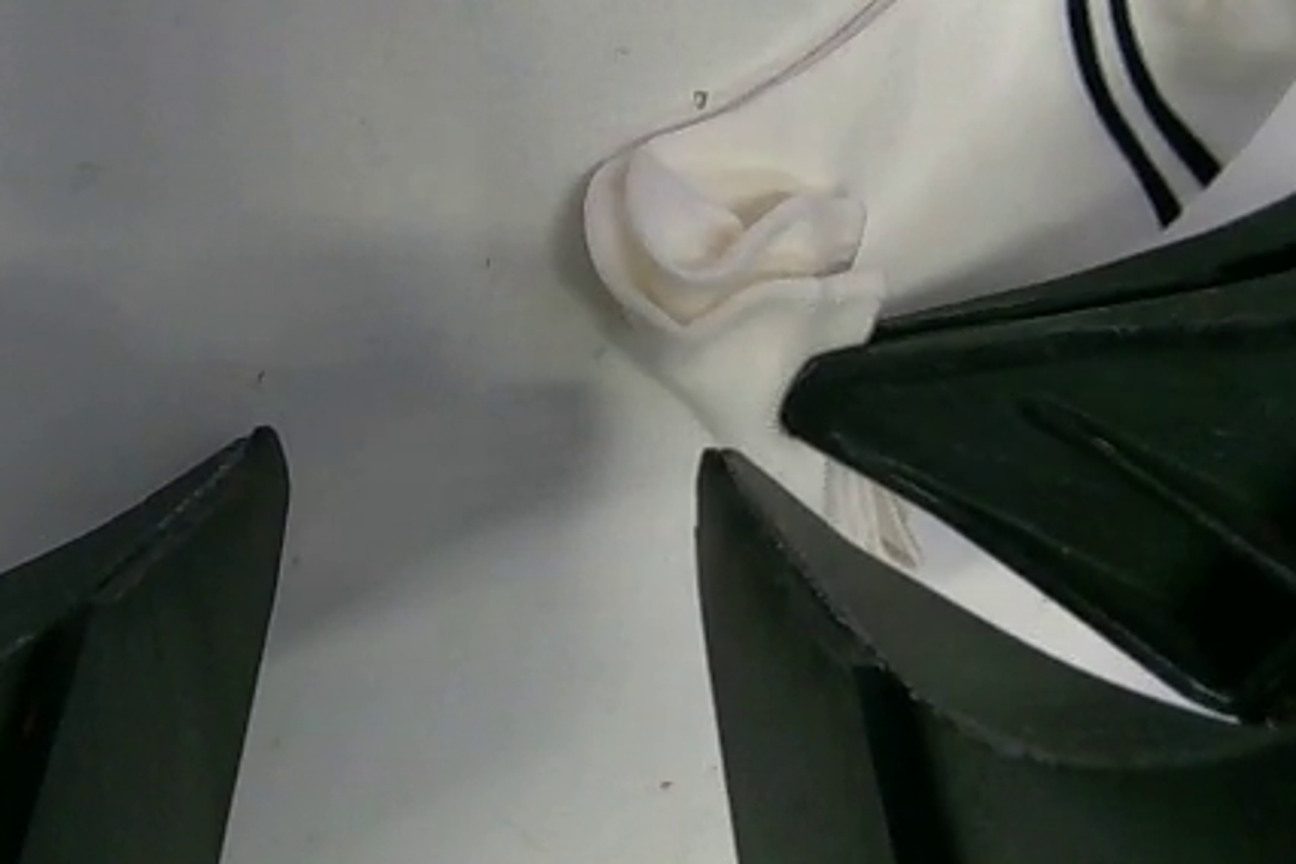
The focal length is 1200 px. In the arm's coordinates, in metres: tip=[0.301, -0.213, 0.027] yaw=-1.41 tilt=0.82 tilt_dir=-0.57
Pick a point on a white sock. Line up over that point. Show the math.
White sock: pixel (1026, 104)
Going straight down, the gripper lands at: (411, 422)
Error right in the picture: about 0.126 m
Error up in the picture: about 0.036 m
Picture right, in the arm's axes = (cos(yaw), sin(yaw)) = (cos(-1.41), sin(-1.41)) = (0.160, -0.987)
Picture up, in the arm's axes = (-sin(yaw), cos(yaw)) = (0.987, 0.160)
Move = error right * picture right + error up * picture up = 0.126 * (0.160, -0.987) + 0.036 * (0.987, 0.160) = (0.056, -0.119) m
New position = tip + move = (0.301, -0.213) + (0.056, -0.119) = (0.357, -0.332) m
Distance to move = sqrt(0.056^2 + (-0.119)^2) = 0.132 m
Already lined up (within 0.02 m)? 0.132 >= 0.02, so no
